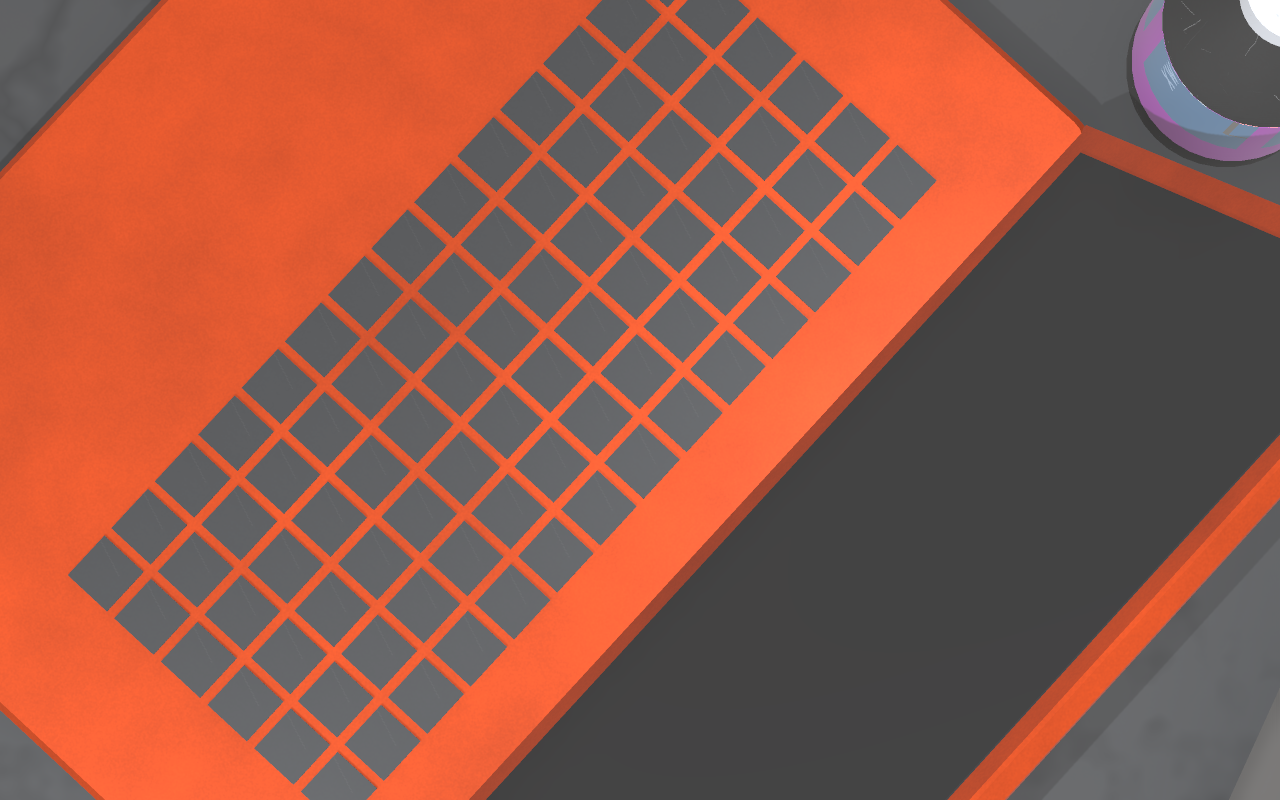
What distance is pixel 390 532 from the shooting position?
1.240 meters

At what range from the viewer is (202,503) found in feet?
4.066

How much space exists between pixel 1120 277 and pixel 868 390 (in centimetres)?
9.6

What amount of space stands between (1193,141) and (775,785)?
24.8cm

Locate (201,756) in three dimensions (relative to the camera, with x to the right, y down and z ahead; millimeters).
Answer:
(-130, 106, 1235)

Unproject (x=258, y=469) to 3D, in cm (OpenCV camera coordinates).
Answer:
(-11.4, 2.1, 124.0)

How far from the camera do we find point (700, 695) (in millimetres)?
1177

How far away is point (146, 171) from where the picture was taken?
49.12 inches

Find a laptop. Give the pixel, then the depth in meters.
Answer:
(604, 404), 1.242 meters

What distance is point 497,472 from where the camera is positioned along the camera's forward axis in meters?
1.241

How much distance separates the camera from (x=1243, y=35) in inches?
44.70

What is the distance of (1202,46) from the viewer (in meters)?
1.150

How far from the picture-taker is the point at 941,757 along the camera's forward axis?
1.066m

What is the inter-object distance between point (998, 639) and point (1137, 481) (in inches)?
2.19

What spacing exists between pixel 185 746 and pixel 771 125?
0.837 ft
